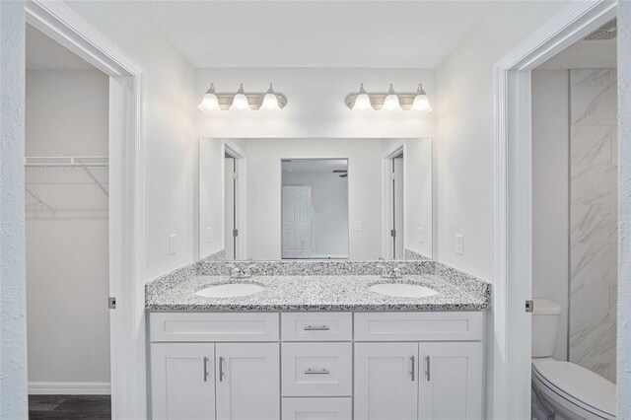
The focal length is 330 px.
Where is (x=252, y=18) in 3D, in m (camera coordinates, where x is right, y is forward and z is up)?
(-0.32, 1.72, 0.99)

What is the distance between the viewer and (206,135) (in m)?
2.31

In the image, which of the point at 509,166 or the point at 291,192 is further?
the point at 291,192

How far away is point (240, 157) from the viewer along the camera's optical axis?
93.4 inches

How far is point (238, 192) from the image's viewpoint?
2.39 meters

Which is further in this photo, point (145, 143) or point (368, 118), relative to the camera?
point (368, 118)

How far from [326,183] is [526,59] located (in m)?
1.32

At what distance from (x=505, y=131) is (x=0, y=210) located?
1745 millimetres

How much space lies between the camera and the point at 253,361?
5.51ft

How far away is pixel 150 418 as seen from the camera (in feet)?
5.60

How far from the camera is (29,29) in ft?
5.90

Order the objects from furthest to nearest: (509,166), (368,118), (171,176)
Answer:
(368,118), (171,176), (509,166)

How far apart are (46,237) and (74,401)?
3.83 ft

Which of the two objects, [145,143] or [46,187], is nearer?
[145,143]

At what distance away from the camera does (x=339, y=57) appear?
7.00 ft

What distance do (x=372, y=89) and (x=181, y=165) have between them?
1368 mm

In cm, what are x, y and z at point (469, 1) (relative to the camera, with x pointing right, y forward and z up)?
(74, 161, 101)

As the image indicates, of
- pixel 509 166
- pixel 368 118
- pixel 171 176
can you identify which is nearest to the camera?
pixel 509 166

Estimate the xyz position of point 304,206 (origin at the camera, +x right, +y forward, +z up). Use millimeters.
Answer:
(-80, 2336, 24)

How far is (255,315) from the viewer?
169 cm

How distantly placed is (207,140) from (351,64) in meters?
1.12

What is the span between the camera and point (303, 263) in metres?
2.31

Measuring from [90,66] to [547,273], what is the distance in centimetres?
339
